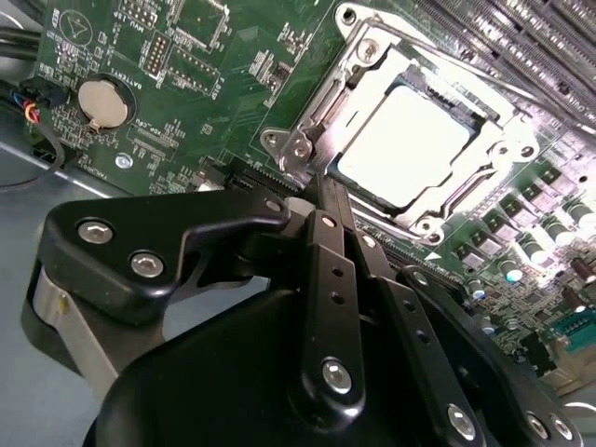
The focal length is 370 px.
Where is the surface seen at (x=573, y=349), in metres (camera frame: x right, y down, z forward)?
(0.159, 0.074, 0.210)

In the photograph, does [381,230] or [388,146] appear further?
[381,230]

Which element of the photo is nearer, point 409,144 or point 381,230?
point 409,144

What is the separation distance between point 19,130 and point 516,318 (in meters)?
0.279

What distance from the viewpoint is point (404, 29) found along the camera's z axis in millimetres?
131

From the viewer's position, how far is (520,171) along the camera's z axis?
0.530 feet

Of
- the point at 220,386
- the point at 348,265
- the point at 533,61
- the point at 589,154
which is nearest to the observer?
the point at 220,386

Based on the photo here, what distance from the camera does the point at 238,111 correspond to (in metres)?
0.154

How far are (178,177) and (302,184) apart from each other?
5.8cm

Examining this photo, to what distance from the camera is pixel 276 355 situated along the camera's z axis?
2.77 inches

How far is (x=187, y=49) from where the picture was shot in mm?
142

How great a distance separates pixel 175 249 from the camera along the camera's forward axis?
0.258ft

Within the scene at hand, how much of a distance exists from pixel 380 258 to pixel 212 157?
90 millimetres

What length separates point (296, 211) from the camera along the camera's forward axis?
126 mm

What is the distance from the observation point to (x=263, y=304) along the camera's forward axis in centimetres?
8.1

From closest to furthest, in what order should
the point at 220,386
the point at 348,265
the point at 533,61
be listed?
the point at 220,386 → the point at 348,265 → the point at 533,61

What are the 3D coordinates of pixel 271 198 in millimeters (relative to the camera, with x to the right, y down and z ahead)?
(-8, -7, 115)

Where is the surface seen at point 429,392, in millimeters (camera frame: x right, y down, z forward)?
(24, 31, 67)

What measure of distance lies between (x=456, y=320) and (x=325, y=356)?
54 millimetres

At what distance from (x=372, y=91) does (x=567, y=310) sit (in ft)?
0.573

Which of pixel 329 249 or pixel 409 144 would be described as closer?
pixel 329 249

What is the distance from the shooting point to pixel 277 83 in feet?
0.481

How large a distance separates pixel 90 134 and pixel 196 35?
0.066 meters
